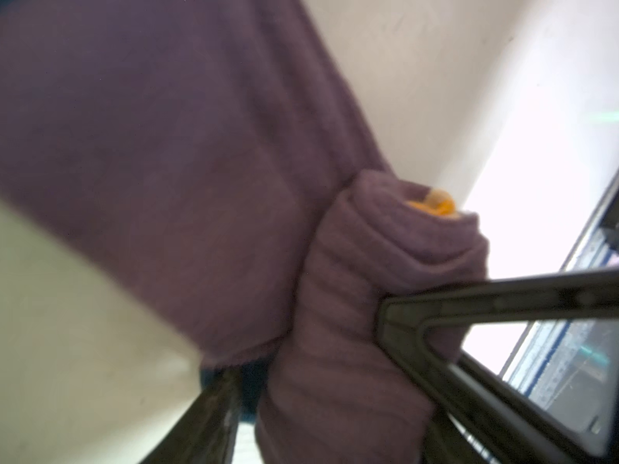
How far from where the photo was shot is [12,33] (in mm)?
52

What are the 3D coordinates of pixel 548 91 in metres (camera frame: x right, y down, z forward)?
(0.123, -0.067, 0.129)

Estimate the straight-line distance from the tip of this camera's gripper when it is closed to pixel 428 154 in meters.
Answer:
0.095

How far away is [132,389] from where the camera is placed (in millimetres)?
82

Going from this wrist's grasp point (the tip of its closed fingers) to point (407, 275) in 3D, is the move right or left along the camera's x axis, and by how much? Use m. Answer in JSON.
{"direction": "right", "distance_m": 0.025}

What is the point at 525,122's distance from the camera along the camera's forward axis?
0.421 ft

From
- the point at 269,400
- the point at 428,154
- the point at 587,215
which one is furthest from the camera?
the point at 587,215

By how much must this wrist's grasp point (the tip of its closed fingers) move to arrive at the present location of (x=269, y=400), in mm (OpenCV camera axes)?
(-14, -1, -11)

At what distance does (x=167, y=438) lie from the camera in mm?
63

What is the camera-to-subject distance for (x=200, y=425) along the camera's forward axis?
67 mm

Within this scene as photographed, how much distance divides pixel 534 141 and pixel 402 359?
0.457ft

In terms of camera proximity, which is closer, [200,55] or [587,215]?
[200,55]

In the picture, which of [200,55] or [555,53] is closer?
[200,55]

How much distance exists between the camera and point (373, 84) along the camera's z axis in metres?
0.087

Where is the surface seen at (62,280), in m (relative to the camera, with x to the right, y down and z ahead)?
(-0.063, 0.012, 0.068)

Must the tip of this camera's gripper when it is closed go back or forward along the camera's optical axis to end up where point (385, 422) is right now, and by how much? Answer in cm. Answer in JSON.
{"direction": "back", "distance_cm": 2.4}

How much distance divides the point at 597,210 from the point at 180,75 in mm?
297

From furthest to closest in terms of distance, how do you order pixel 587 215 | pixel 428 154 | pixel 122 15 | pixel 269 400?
pixel 587 215
pixel 428 154
pixel 269 400
pixel 122 15

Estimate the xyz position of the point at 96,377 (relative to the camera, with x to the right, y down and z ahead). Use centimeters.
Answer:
(-6.2, 4.0, 7.7)

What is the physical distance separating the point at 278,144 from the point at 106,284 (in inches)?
2.33

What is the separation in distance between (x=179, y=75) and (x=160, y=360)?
0.254 feet

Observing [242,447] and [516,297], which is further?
[242,447]

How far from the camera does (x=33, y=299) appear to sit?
0.066 metres

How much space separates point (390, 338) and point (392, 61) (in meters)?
0.085

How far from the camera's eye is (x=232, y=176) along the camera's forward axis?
0.074 meters

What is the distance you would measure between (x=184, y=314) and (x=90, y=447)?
48mm

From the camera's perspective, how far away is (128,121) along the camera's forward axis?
0.062 metres
